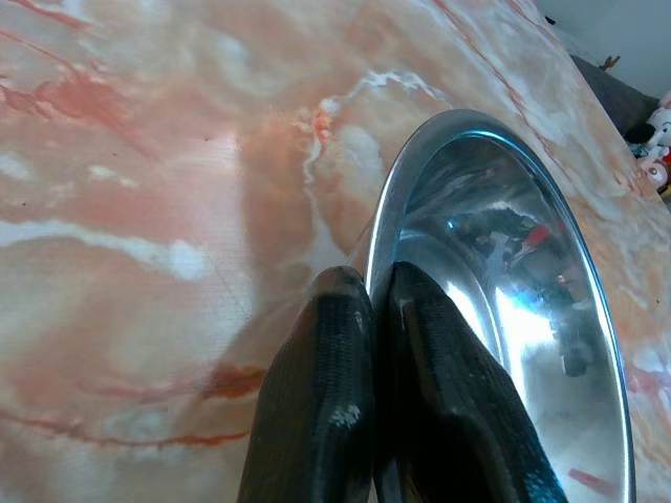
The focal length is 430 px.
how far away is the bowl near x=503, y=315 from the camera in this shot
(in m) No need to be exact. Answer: 0.19 m
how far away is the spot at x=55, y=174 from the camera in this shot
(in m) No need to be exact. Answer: 0.14 m
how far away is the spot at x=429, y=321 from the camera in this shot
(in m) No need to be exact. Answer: 0.07 m
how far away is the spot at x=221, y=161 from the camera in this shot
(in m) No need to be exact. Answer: 0.18 m
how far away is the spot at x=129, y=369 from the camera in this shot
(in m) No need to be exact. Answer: 0.13 m
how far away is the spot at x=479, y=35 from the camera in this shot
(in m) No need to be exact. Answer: 0.41 m
